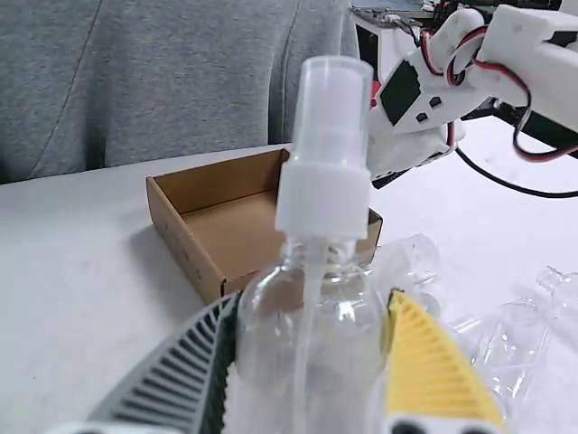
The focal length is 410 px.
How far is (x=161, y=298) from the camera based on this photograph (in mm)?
327

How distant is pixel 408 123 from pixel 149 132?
0.320 meters

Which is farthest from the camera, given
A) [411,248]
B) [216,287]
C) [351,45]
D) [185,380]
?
[351,45]

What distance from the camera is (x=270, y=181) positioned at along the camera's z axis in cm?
46.5

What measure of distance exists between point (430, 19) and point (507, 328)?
6.093 feet

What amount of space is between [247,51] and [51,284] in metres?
0.314

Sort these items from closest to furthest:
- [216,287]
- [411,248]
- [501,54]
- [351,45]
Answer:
1. [501,54]
2. [216,287]
3. [411,248]
4. [351,45]

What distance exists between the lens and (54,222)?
40.0 centimetres

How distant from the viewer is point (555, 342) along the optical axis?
31.7 cm

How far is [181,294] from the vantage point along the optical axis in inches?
13.10

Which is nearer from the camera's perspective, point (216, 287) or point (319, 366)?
point (319, 366)

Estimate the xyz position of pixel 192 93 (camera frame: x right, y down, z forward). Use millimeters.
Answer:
(-111, -142, 467)

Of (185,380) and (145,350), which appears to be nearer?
(185,380)

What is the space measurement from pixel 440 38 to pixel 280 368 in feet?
0.666

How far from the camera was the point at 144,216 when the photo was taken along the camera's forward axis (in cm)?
41.6

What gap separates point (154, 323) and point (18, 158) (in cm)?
27.2

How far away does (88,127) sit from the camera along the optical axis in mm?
449

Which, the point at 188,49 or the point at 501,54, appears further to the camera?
the point at 188,49

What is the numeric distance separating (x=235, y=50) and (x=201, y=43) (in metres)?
0.039

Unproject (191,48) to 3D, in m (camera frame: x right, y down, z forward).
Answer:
(-0.105, -0.181, 0.436)

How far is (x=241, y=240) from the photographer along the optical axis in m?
0.391

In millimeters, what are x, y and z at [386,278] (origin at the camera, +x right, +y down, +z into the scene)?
(85, 53, 363)

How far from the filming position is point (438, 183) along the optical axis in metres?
0.513
